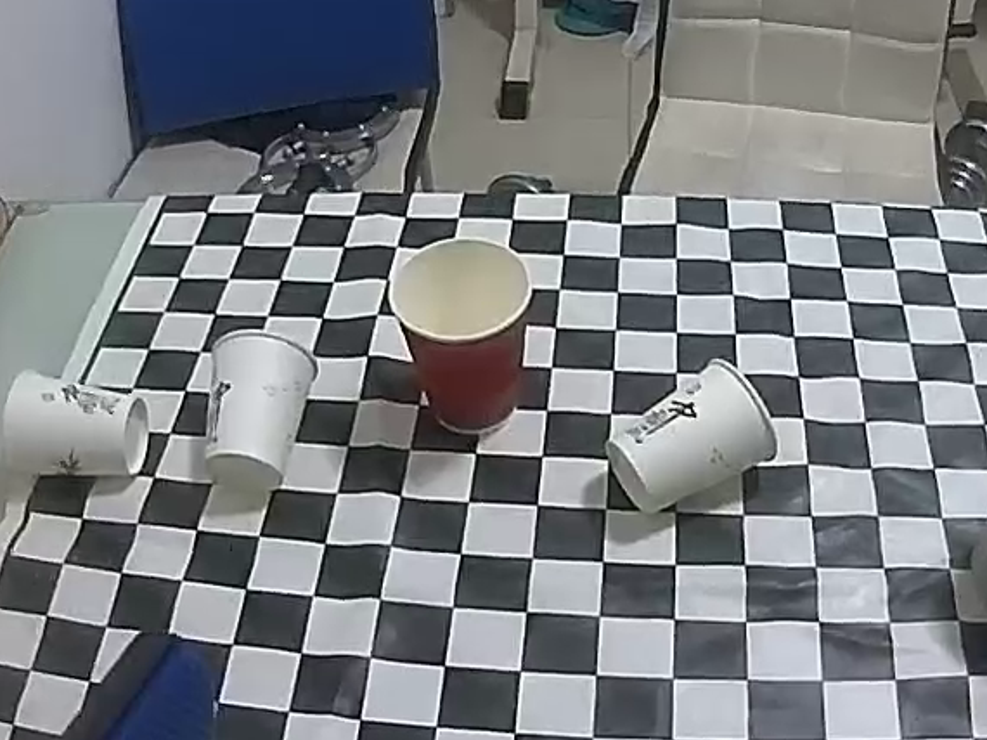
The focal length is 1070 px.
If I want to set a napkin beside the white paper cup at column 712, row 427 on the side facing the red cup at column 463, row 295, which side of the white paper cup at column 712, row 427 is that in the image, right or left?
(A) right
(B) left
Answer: B
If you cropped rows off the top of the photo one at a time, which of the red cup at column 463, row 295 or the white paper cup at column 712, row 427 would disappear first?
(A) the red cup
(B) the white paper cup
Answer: A
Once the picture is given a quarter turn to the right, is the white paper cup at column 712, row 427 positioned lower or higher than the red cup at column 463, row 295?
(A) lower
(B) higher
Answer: A
